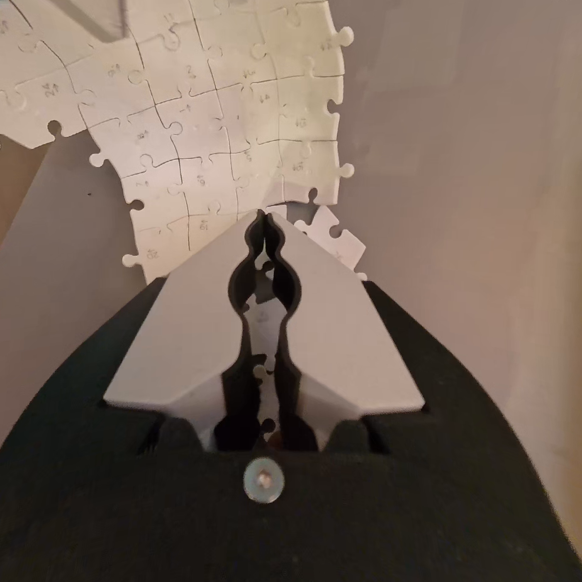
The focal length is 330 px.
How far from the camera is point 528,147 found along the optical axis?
0.14m

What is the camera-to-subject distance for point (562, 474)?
0.14 metres

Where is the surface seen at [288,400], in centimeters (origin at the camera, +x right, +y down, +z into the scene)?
(-0.1, 2.4, 8.0)

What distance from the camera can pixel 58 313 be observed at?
160mm

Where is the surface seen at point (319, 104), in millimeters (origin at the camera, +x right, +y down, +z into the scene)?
(11, -74, 124)

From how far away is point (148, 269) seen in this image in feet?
0.47

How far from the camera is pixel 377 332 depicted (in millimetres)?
84

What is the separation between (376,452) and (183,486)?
0.108 feet

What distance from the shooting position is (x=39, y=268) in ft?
0.53

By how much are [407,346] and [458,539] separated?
0.120ft

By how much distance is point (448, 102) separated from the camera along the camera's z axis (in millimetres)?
148

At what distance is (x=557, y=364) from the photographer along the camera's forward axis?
0.461ft

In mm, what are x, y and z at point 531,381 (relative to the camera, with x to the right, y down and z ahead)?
(89, 32, 141)

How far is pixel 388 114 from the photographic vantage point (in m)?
0.15
